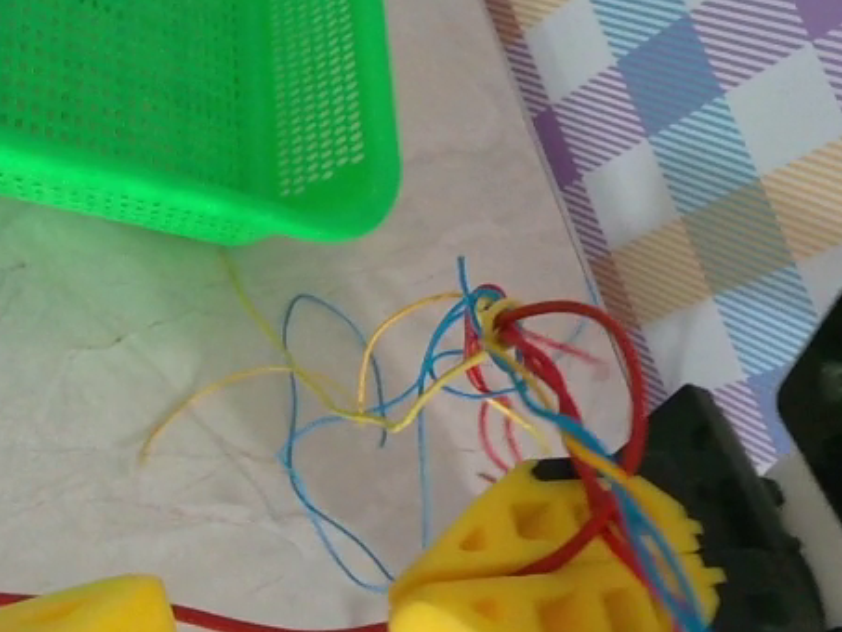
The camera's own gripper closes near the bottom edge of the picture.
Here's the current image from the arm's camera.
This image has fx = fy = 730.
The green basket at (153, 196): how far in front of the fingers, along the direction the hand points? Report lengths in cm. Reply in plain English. That'd be 23.3 centimeters.
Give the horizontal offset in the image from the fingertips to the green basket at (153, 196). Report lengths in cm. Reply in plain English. For the green basket at (153, 196): 15.1 centimeters left.
